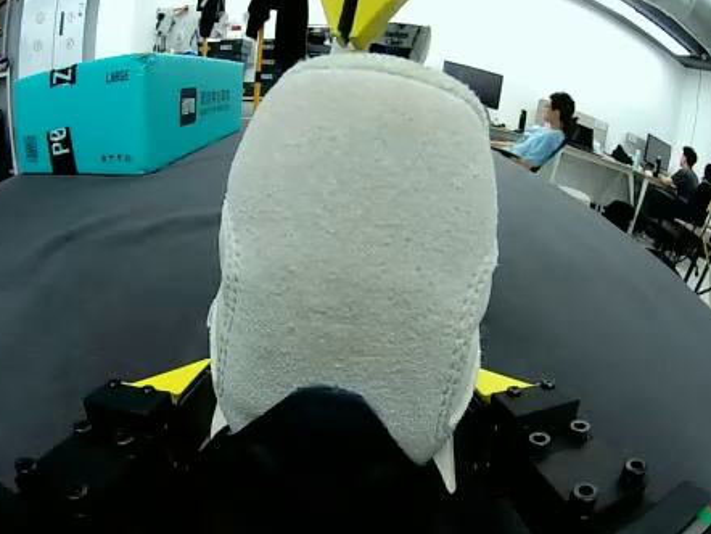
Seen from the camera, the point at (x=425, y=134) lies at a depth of 58 mm.
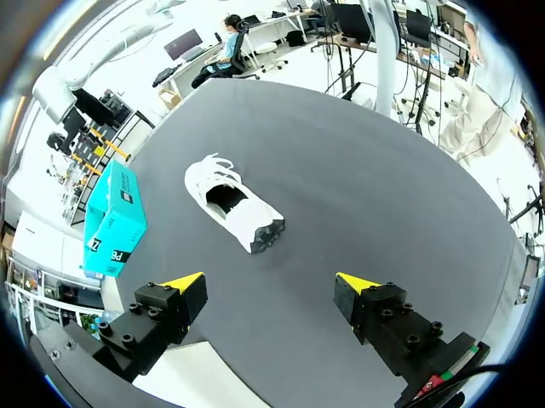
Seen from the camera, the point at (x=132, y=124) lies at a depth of 2128 mm.
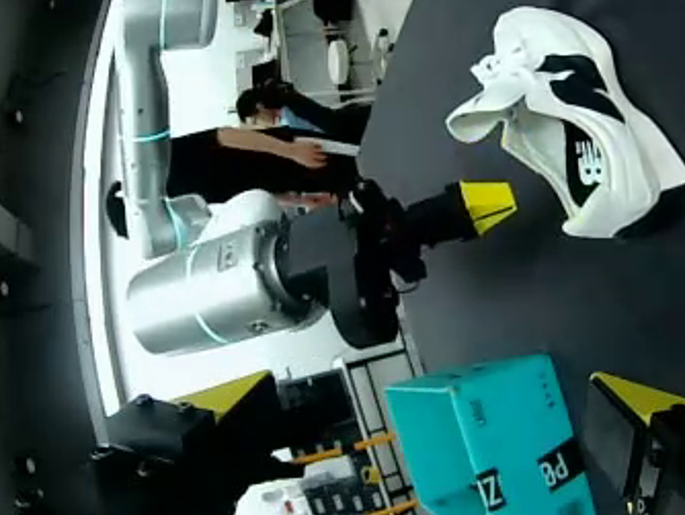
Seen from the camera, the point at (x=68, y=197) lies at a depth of 3015 mm.
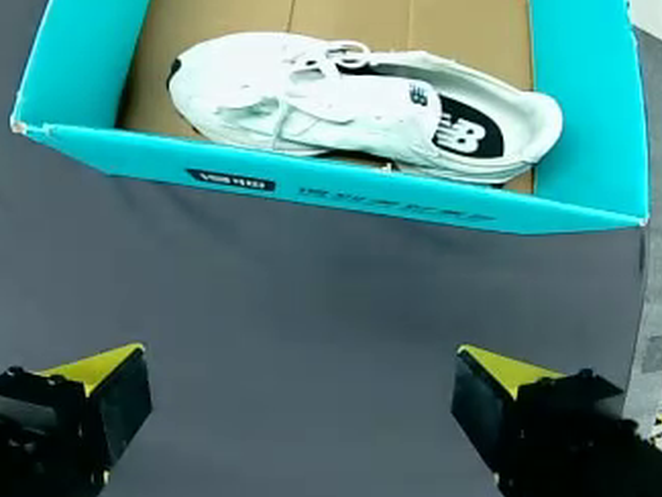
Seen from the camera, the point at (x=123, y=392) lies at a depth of 90 mm.
